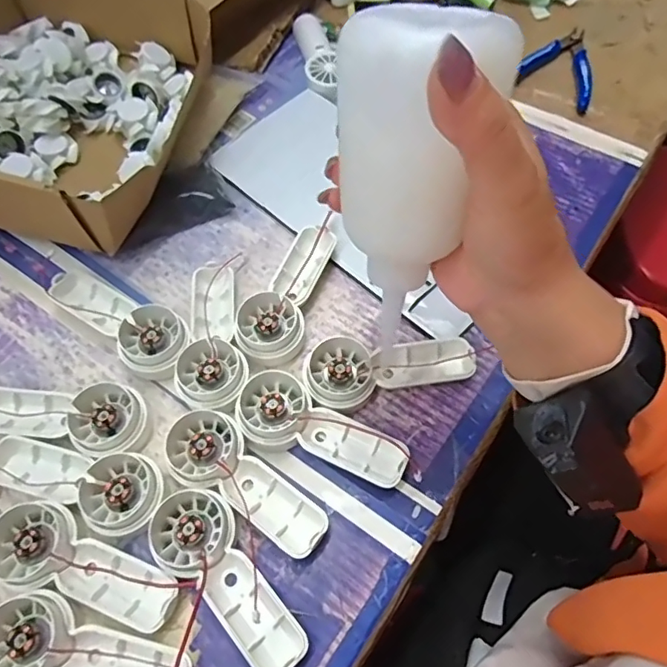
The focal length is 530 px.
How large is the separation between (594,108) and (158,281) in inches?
16.19

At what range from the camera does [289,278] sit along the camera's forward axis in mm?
390

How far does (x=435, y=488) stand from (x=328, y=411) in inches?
3.19

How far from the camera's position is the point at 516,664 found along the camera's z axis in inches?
12.64

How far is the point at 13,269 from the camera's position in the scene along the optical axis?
0.405m

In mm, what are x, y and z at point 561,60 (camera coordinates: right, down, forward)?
(222, -266, 519)

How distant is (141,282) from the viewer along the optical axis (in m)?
0.403

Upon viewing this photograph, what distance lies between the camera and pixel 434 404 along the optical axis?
0.355 metres

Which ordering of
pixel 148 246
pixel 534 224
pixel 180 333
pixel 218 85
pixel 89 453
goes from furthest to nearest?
1. pixel 218 85
2. pixel 148 246
3. pixel 180 333
4. pixel 89 453
5. pixel 534 224

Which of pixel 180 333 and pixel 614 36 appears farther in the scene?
pixel 614 36

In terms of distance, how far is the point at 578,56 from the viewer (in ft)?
1.685

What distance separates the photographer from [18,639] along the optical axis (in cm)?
27.5

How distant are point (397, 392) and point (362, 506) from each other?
0.259 ft

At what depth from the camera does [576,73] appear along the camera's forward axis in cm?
50.0

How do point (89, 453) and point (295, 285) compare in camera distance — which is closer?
point (89, 453)

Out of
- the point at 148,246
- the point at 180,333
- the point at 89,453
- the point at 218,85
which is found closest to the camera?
the point at 89,453

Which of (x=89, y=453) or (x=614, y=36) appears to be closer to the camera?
(x=89, y=453)

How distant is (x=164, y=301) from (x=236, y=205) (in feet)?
0.338

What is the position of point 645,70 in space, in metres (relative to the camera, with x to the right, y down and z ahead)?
(0.296, -0.250, 0.507)

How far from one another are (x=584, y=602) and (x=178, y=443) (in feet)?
0.838

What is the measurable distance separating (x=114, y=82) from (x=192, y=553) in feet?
1.219

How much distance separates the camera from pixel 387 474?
0.329m

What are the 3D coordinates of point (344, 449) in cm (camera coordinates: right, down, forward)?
(0.7, 7.4, 33.8)
